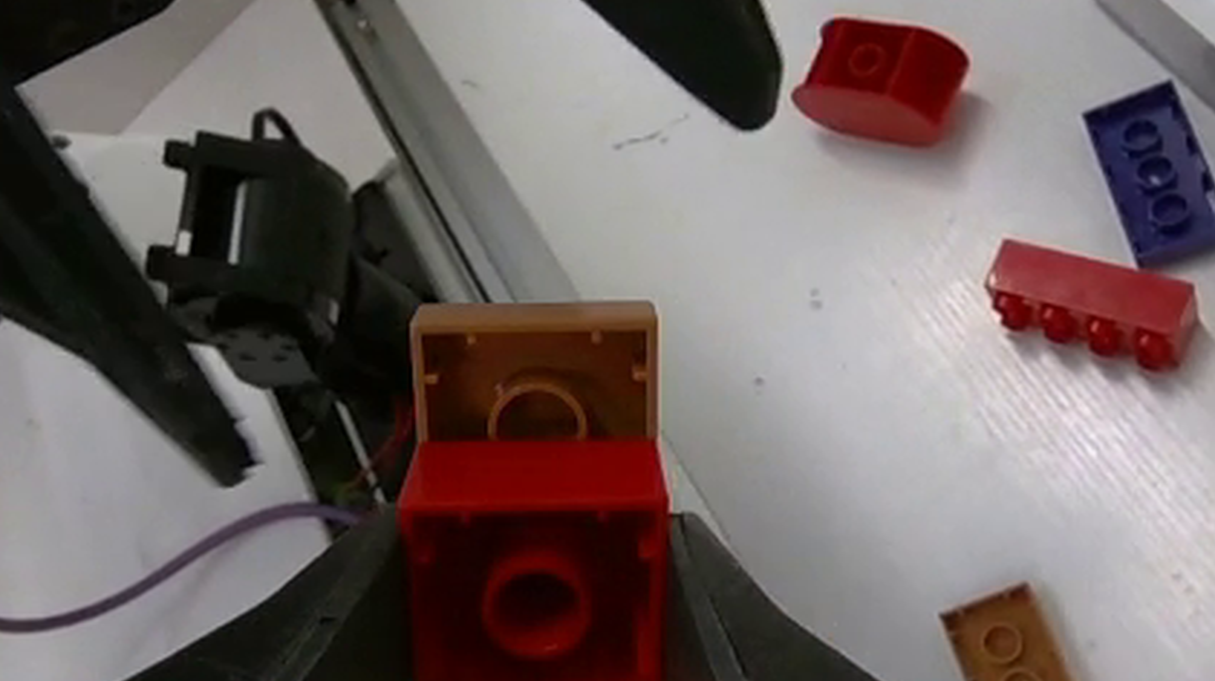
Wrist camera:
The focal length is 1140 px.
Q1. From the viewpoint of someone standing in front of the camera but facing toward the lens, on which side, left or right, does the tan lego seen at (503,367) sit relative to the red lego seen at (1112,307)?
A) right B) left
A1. A

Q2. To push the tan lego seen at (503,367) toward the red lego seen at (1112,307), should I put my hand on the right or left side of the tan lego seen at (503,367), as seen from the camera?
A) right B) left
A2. B

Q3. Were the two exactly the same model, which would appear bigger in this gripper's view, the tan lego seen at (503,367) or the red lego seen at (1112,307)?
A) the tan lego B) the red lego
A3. A

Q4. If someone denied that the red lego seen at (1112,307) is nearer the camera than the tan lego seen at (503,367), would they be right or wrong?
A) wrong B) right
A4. B

